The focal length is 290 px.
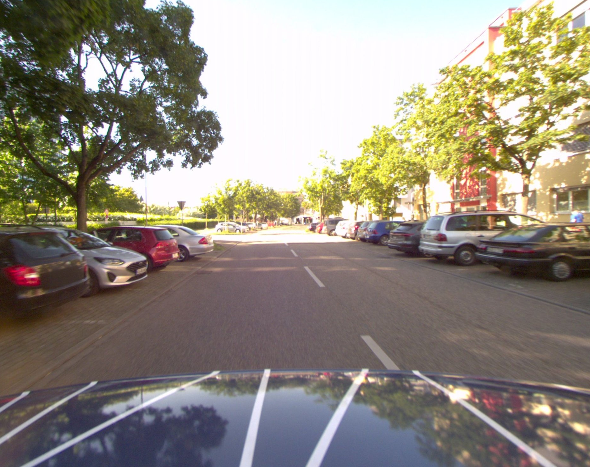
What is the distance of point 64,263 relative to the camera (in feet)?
14.2

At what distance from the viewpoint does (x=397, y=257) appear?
13.2 meters

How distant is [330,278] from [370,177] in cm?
2508

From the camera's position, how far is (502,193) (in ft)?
76.4

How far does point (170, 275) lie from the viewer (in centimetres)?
899

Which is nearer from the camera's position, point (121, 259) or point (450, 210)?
point (121, 259)

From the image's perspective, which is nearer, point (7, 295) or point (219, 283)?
point (7, 295)

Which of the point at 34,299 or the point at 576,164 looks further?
the point at 576,164

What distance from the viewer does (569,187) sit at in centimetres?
1860

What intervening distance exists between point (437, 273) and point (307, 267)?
404 cm

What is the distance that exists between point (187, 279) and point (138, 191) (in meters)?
56.6

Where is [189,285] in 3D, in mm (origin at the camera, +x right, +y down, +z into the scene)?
(-2989, 1429, 7876)

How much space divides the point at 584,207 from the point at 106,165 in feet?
92.3

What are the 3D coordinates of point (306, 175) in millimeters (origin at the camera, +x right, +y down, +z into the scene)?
(1526, -9090, 45005)

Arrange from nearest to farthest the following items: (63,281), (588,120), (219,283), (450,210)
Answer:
(63,281) < (219,283) < (588,120) < (450,210)

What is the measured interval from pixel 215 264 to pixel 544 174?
70.0ft

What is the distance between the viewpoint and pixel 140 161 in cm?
1665

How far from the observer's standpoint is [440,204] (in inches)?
1242

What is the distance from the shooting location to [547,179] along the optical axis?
64.7ft

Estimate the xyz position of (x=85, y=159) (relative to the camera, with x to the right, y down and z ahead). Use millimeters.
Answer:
(-10327, -3621, 13143)

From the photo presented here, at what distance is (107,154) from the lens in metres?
13.0

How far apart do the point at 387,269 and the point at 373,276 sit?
1.36 m

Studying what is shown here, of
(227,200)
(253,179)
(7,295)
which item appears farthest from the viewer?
(253,179)
